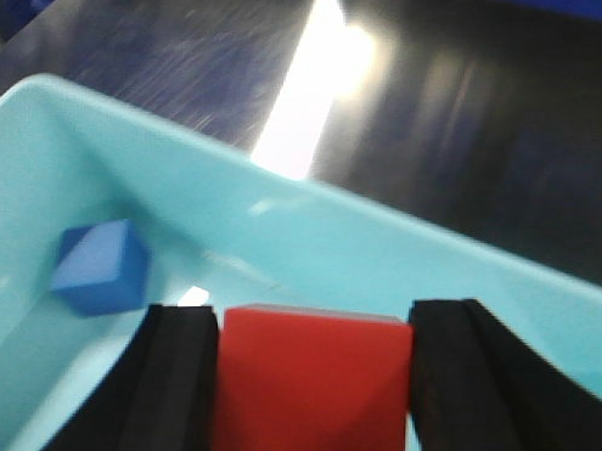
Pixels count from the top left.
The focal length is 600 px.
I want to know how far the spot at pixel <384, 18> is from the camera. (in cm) 42.6cm, roughly.
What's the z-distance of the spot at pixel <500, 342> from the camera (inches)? Around 3.7in.
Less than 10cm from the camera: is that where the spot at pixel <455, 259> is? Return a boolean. false
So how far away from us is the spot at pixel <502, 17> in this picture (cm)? Maybe 40.2cm.
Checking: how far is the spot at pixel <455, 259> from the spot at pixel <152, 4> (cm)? They're about 37.7cm apart.
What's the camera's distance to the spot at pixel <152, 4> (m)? 0.481m or so.
